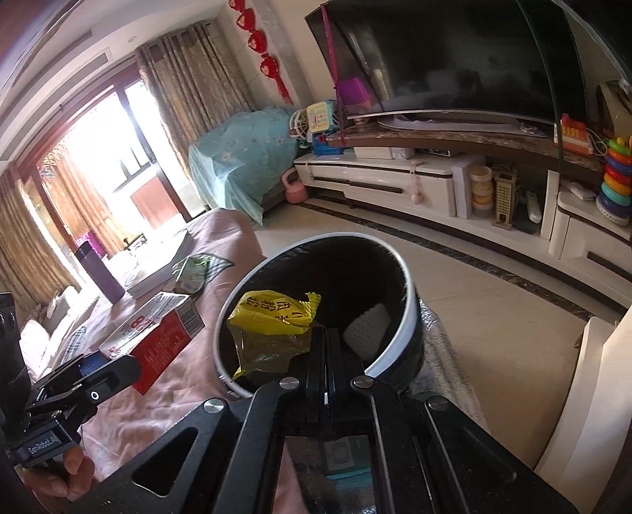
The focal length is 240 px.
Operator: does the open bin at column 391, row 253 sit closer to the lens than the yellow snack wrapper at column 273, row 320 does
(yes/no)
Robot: no
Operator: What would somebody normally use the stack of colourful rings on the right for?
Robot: It's a toy that young children play with by stacking the rings.
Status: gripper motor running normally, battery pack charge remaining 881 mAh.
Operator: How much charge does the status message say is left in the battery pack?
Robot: 881 mAh
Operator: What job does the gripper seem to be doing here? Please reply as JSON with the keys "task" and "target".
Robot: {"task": "putting rubbish into a bin", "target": "yellow wrapper"}
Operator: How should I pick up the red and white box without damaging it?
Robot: Grip it gently by its sides so the cardboard doesn't get crushed.
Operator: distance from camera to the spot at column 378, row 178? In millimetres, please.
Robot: 1062 mm
